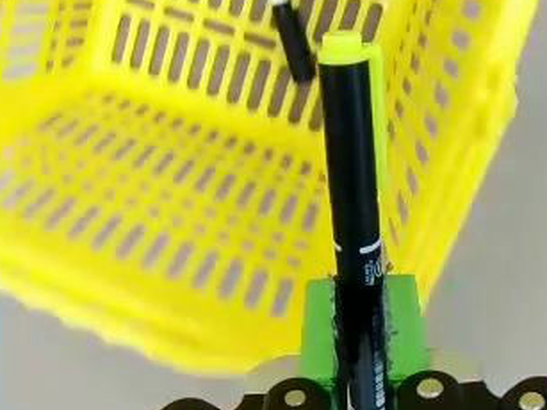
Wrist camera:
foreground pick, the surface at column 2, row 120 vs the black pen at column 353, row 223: black pen at column 353, row 223
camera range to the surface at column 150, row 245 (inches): 11.4
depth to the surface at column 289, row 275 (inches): 11.7
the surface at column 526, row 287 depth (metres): 0.421
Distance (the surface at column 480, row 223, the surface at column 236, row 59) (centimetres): 19.1
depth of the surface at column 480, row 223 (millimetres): 411
